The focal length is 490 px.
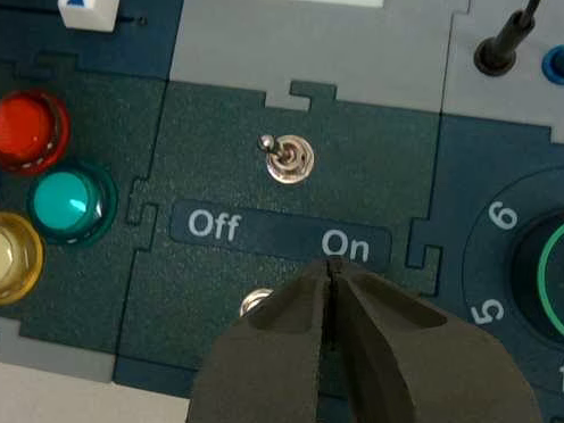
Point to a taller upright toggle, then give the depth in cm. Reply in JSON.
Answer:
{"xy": [287, 158], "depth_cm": 16.9}

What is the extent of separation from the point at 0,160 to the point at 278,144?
4.04 inches

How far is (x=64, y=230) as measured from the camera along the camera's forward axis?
17.0 cm

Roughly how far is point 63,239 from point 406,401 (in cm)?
14.2

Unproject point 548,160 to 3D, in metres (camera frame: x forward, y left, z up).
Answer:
(0.159, -0.090, 0.017)

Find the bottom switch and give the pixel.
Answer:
[253,303]

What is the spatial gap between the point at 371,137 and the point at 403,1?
0.172ft

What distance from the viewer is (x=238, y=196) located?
17.3 centimetres

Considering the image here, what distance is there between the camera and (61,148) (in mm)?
181

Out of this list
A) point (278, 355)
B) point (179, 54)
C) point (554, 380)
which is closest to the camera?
point (278, 355)

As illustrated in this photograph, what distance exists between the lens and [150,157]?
7.01 inches

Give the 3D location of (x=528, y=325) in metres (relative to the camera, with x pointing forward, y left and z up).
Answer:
(0.156, -0.080, -0.037)

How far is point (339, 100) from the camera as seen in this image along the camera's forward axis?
171 millimetres

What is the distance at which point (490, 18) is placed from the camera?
0.167 m

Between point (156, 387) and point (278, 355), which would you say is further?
point (156, 387)

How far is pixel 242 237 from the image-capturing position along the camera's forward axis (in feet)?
0.561

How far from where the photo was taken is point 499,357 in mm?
77

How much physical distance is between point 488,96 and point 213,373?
0.452 ft
